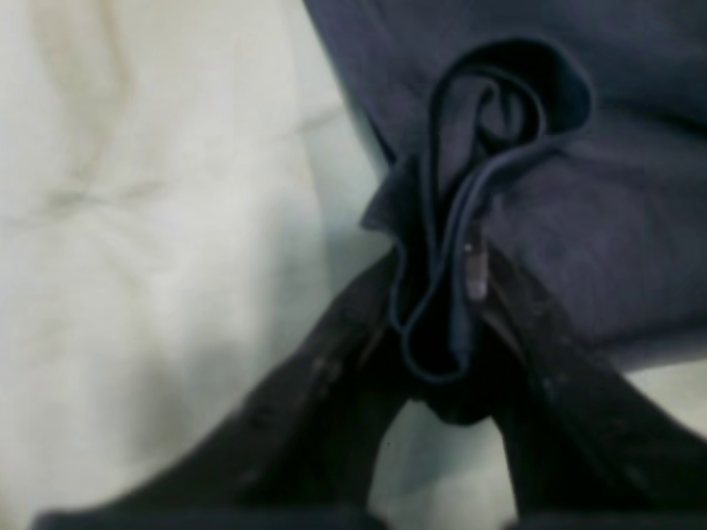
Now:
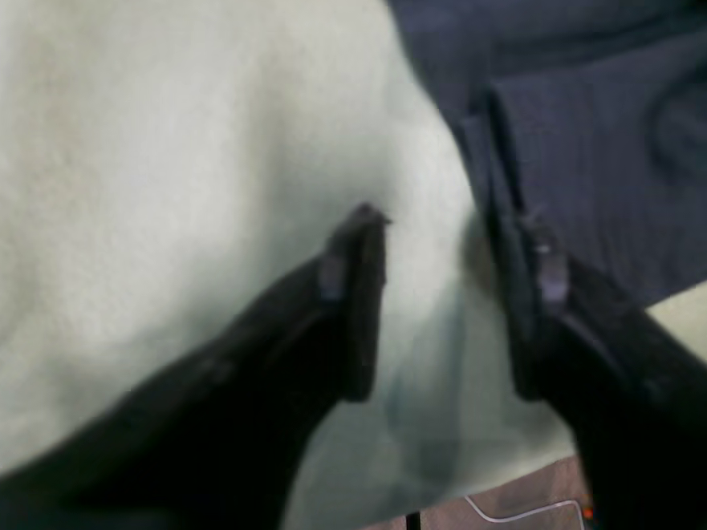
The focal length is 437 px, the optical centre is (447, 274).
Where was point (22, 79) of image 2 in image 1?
[199, 318]
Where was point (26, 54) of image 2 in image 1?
[205, 302]
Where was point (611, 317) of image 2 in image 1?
on the gripper
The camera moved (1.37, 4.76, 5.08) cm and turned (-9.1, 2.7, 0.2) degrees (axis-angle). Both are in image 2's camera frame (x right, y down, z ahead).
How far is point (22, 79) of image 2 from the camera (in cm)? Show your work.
Same point in image 1: (199, 318)
Lens distortion: too large to triangulate
Depth ≈ 12.5 cm
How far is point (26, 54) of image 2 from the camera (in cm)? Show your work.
Same point in image 1: (205, 302)
Lens distortion: too large to triangulate
Depth ≈ 12.4 cm
